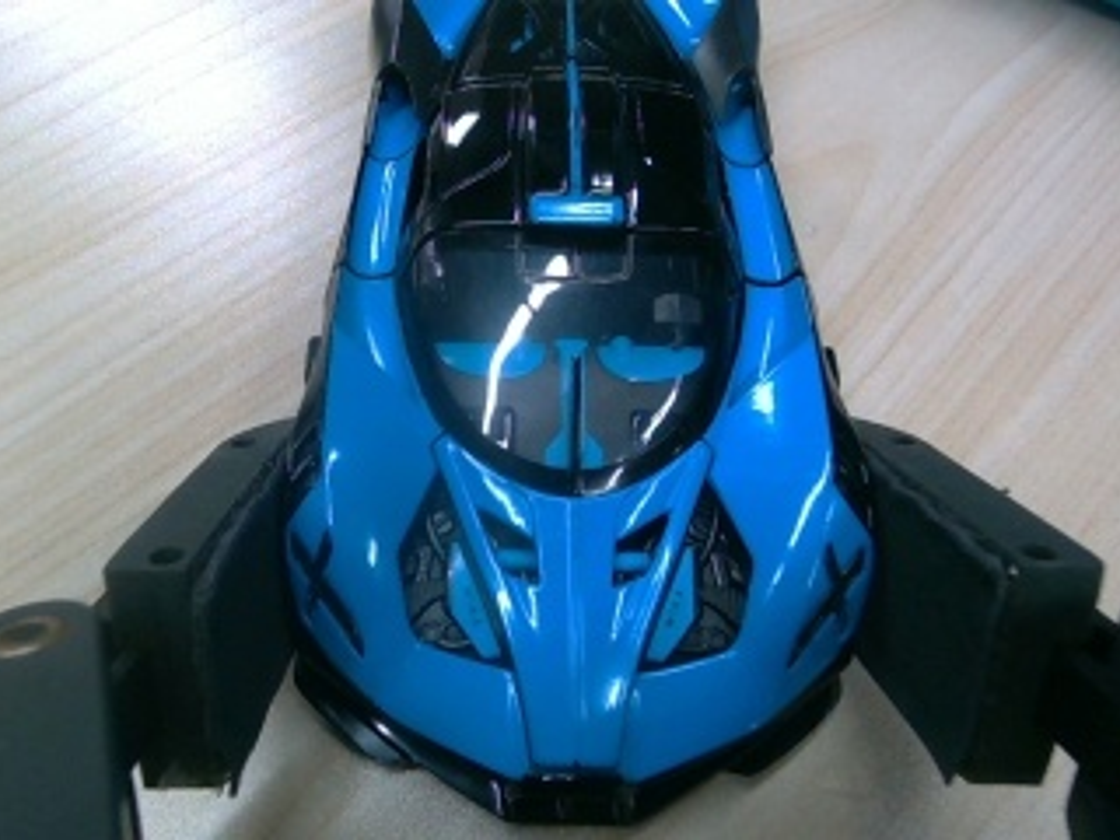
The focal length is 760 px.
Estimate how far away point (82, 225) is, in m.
0.140
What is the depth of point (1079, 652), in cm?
6.2
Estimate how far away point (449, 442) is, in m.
0.080
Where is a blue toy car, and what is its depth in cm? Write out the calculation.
Location: (579, 509)
Opposite edges: (302, 411), (841, 411)
Size in pixels = 841 − 302 = 539 px
True size ≈ 5.9 cm
Depth = focal length × true size / size in pixels = 760 × 5.9 / 539 = 8.3 cm
